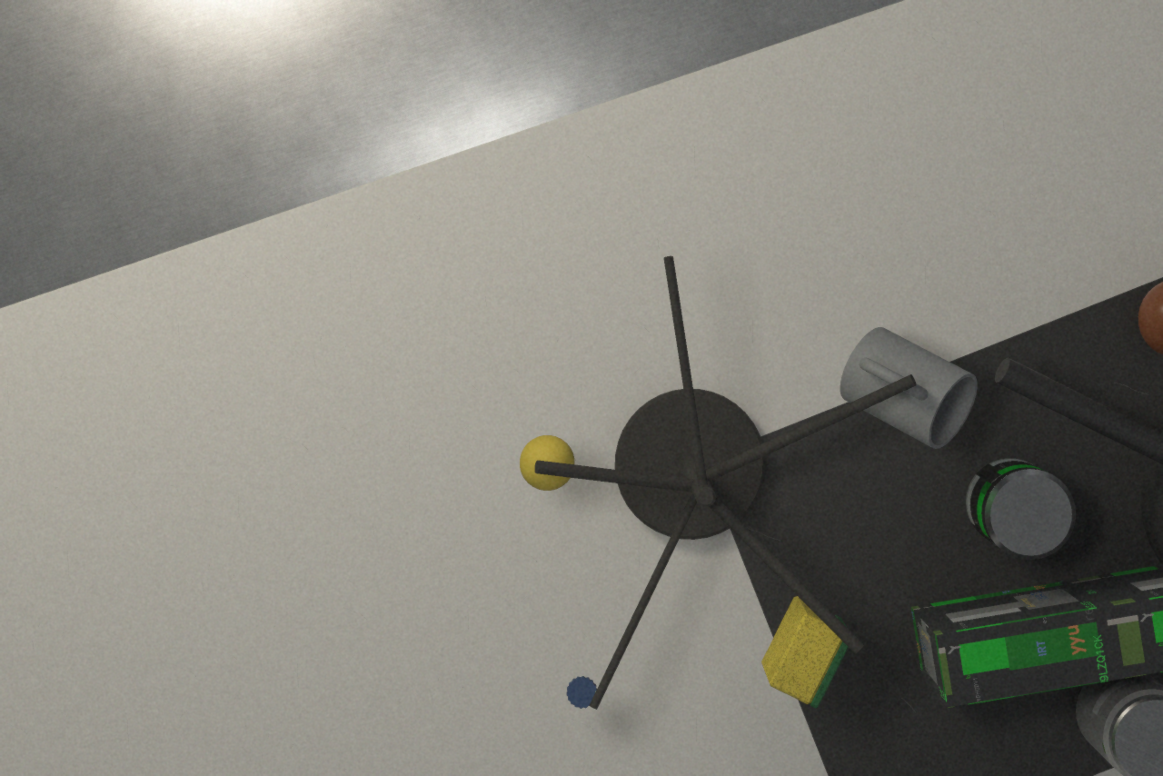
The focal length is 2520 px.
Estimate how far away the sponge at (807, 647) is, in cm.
189.0
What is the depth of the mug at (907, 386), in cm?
208.1
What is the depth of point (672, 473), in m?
2.14
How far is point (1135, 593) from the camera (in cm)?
203.8
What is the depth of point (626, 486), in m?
2.14
